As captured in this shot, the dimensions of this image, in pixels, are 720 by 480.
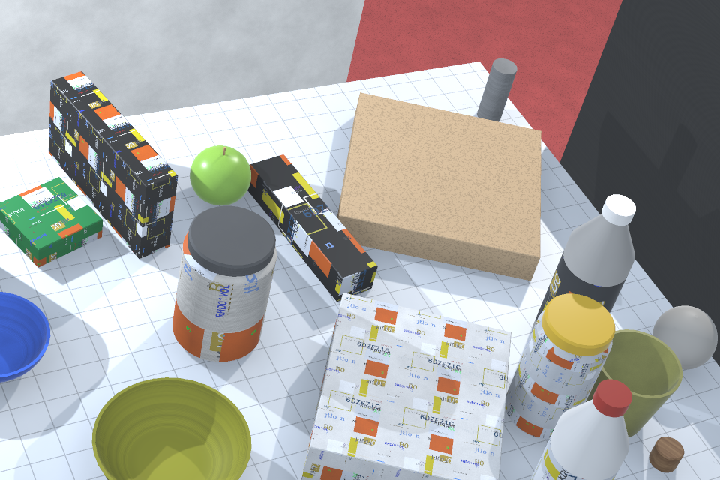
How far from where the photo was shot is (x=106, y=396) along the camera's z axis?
1.259 m

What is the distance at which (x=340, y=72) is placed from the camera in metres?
2.113

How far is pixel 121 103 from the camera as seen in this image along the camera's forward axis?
6.423 ft

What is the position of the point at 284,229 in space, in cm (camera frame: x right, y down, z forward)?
(-8.1, -1.1, 144.7)

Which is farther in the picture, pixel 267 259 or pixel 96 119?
pixel 96 119

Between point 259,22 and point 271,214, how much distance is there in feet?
1.912

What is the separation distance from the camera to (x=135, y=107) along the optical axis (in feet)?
6.478

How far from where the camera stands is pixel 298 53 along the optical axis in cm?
204.4

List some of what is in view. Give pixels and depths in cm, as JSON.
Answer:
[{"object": "jar", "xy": [559, 363], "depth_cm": 123.9}, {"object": "ball", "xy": [688, 334], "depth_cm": 137.7}]

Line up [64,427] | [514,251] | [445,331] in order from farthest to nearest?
[514,251] → [445,331] → [64,427]

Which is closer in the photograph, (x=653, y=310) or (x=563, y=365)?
(x=563, y=365)

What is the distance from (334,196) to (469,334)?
10.97 inches

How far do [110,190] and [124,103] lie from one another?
1.965ft

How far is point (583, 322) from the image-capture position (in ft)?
4.078

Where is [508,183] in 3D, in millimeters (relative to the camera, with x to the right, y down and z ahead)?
(169, -64, 1526)

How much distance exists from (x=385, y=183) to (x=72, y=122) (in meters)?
0.344

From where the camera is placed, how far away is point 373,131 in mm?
1547

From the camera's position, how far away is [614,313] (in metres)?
1.464
